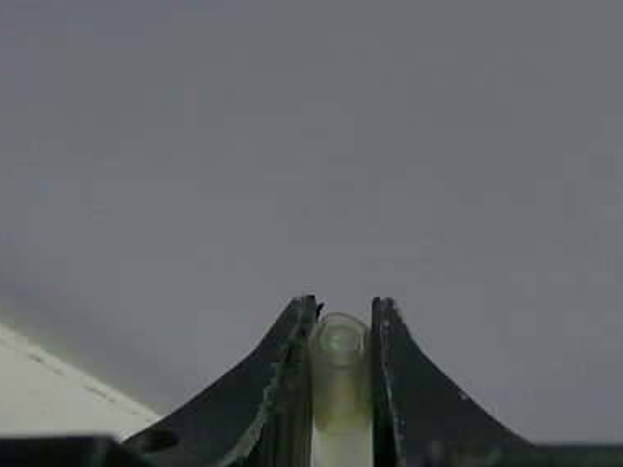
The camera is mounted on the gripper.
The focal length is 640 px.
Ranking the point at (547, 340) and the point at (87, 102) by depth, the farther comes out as the point at (547, 340).
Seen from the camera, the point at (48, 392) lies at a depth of 63.3 centimeters.
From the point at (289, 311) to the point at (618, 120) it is 59.6 centimeters.
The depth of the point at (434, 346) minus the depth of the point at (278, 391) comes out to 67.5 centimeters.
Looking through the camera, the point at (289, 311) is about 14.1 centimeters away.
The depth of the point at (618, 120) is 62.3 centimeters.
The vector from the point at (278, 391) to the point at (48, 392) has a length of 59.8 centimeters.
